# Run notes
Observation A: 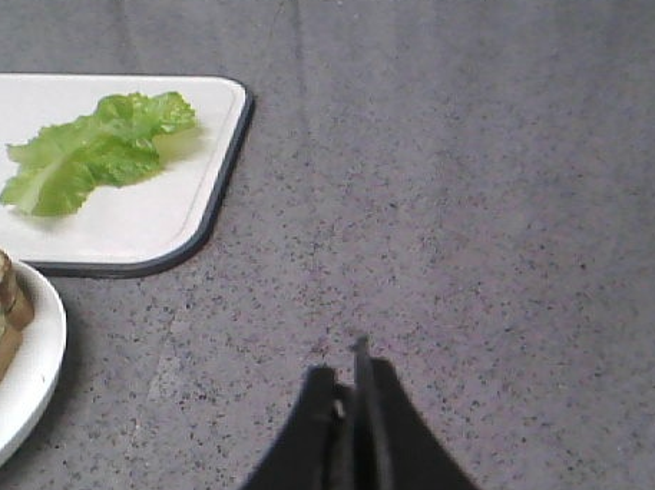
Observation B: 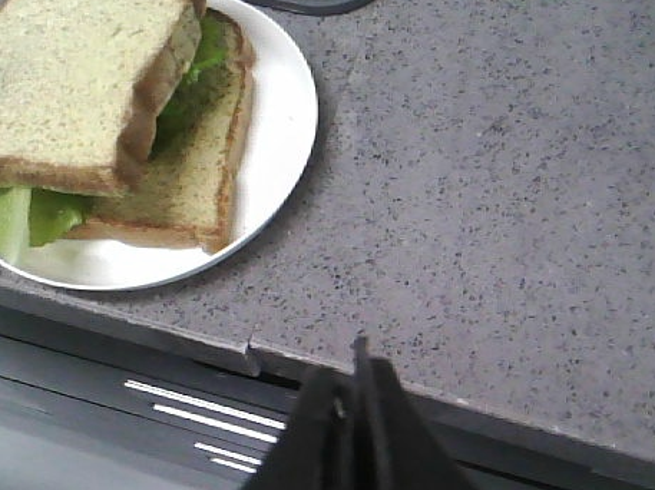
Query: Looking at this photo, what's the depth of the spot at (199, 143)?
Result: Roughly 34.4 cm from the viewpoint.
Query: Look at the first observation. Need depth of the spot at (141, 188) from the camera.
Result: About 48.7 cm.
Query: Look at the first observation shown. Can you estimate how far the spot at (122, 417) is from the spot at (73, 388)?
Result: Just about 3.4 cm.
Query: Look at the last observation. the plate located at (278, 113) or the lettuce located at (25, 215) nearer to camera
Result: Should be the lettuce.
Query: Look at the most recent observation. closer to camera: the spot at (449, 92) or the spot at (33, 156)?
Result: The spot at (33, 156), I think.
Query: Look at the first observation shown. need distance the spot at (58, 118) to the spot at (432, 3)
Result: About 39.0 cm, straight-line.
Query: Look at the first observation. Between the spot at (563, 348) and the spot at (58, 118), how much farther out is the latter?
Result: 18.7 cm more distance.
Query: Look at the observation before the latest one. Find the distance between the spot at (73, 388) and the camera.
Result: 36.8 cm.
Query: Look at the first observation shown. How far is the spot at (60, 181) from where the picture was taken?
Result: About 47.1 cm from the camera.
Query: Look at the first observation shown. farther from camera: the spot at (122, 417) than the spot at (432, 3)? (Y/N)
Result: N
